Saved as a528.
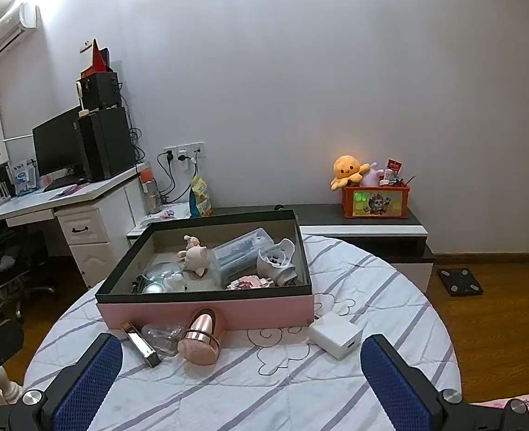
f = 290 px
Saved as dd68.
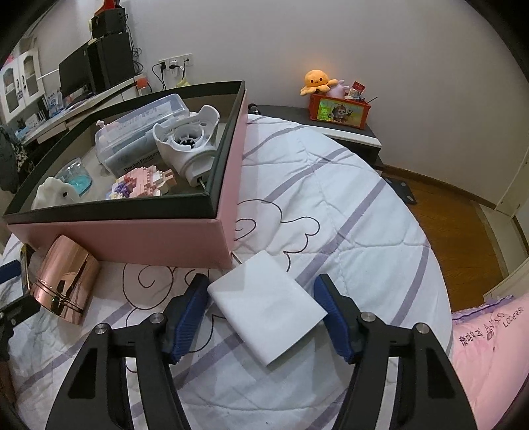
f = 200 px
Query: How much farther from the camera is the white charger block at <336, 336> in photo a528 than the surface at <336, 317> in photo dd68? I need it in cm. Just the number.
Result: 19.8
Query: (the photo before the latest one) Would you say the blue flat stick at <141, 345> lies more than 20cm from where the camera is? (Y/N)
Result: Y.
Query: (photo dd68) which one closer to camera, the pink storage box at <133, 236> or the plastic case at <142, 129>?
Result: pink storage box
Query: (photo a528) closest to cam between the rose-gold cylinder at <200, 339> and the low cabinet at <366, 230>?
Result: rose-gold cylinder
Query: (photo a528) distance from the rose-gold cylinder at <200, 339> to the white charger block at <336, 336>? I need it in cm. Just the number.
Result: 14.3
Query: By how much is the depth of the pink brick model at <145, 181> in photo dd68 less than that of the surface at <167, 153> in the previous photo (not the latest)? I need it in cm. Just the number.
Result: 143.5
